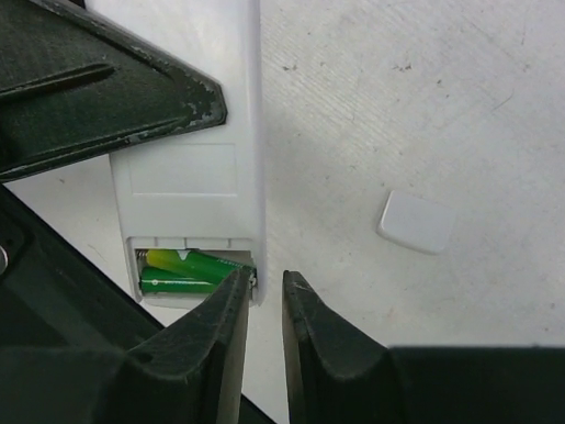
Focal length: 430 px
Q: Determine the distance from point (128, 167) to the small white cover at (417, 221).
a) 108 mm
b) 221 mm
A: b) 221 mm
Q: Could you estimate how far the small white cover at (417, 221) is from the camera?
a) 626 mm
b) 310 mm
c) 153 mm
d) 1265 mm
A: b) 310 mm
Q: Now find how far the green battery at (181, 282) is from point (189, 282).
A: 3 mm.
